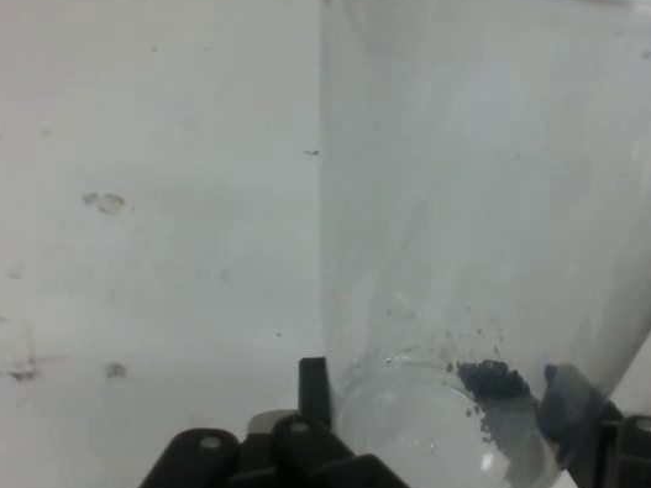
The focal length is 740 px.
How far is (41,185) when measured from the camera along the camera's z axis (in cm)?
36.0

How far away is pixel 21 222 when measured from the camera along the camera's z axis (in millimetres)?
344

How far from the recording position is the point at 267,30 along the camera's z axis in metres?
0.452

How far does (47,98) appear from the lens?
40.6cm

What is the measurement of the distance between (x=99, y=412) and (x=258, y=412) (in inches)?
2.36

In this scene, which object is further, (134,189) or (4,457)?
(134,189)

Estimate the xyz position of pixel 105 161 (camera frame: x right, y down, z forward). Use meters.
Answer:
(-0.110, -0.041, 0.373)

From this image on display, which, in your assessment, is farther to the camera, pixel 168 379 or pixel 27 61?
pixel 27 61

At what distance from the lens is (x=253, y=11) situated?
466 mm

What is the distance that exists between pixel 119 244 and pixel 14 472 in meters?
0.110

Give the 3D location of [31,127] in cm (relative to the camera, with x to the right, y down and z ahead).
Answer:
(-15.2, -6.0, 38.8)

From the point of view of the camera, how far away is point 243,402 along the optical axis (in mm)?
284

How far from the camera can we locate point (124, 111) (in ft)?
1.308

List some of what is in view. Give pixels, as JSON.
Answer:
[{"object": "jar", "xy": [510, 211]}]

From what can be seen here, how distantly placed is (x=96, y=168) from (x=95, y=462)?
0.158 m

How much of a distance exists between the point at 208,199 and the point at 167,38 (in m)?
0.138

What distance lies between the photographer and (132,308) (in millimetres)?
313
